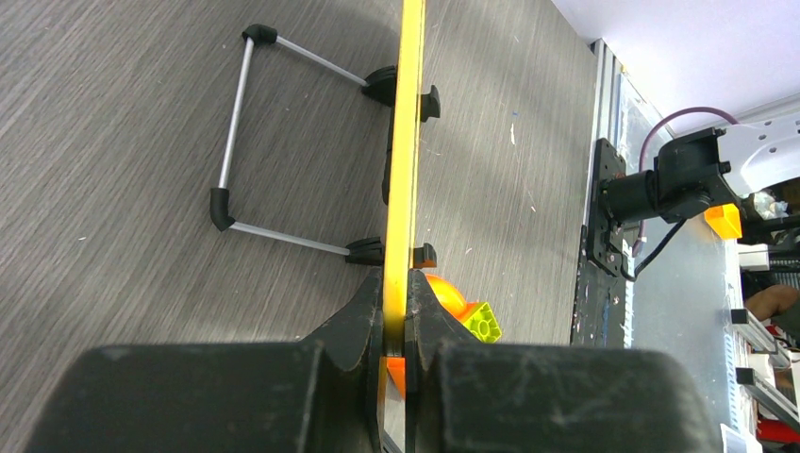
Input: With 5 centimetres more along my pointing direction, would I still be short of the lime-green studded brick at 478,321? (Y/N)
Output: Y.
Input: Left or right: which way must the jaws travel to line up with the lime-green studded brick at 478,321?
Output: The answer is right.
